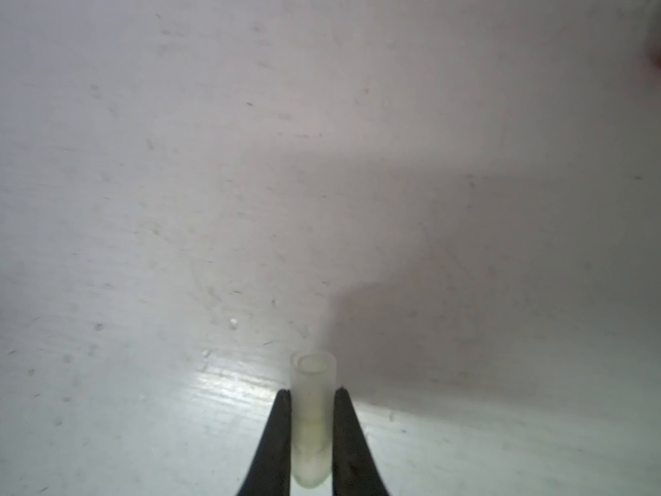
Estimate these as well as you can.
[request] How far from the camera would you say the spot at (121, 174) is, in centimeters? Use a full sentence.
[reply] The z-distance from the camera to the spot at (121, 174) is 11.1 cm.
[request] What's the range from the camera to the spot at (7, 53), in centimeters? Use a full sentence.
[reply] The estimated depth of the spot at (7, 53) from the camera is 10.9 cm.
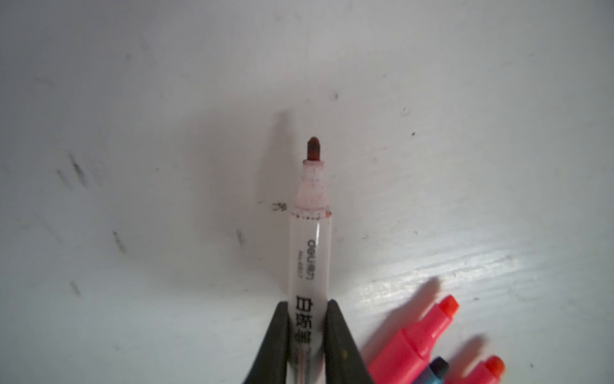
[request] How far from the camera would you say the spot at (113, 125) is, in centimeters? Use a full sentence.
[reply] The z-distance from the camera to the spot at (113, 125) is 9.9 cm.
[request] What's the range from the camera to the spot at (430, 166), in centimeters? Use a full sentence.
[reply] The estimated depth of the spot at (430, 166) from the camera is 8.8 cm.
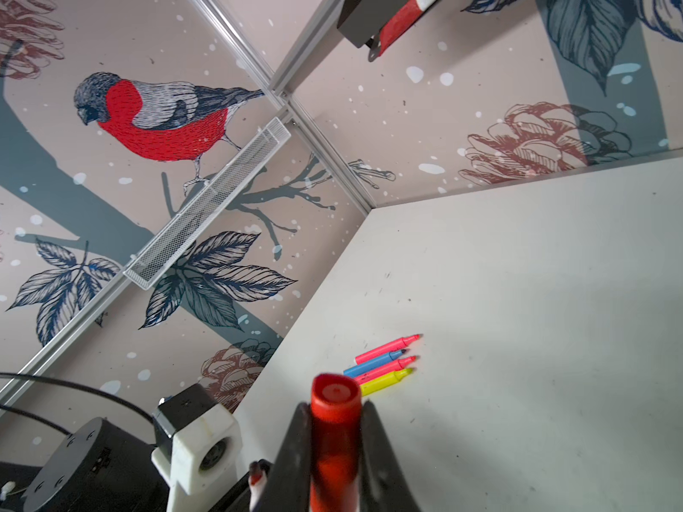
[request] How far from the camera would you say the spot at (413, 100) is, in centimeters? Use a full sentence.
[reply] The z-distance from the camera to the spot at (413, 100) is 57.8 cm.
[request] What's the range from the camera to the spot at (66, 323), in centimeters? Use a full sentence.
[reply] The estimated depth of the spot at (66, 323) from the camera is 56.7 cm.
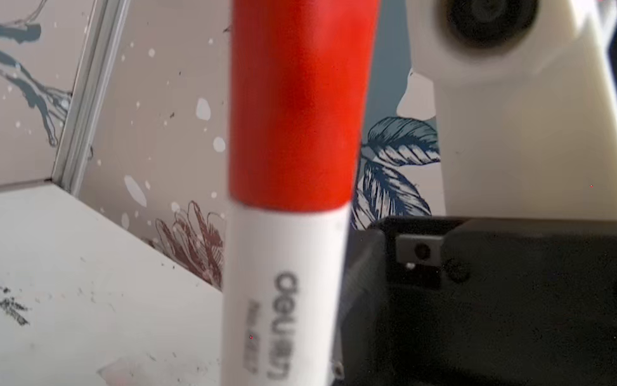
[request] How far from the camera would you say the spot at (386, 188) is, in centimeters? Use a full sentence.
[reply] The z-distance from the camera to the spot at (386, 188) is 67.9 cm.
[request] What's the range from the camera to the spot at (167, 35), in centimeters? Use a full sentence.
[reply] The estimated depth of the spot at (167, 35) from the camera is 72.7 cm.
